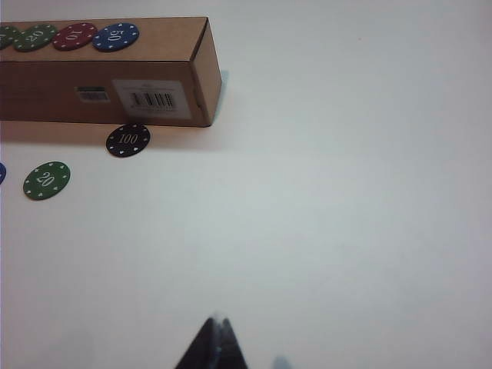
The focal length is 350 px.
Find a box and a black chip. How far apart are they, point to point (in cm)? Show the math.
Box: pixel (84, 84), depth ~ 29.7 cm
Black chip: pixel (128, 138), depth ~ 31.5 cm
Difference in the image plane ~ 5.3 cm
Depth difference = 31.5 - 29.7 = 1.8 cm
Straight-line distance = sqrt(difference in the image plane**2 + depth difference**2) = sqrt(5.3**2 + 1.8**2) = 5.6 cm
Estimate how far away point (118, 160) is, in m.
0.302
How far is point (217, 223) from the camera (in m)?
0.254
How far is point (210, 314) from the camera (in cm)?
21.6
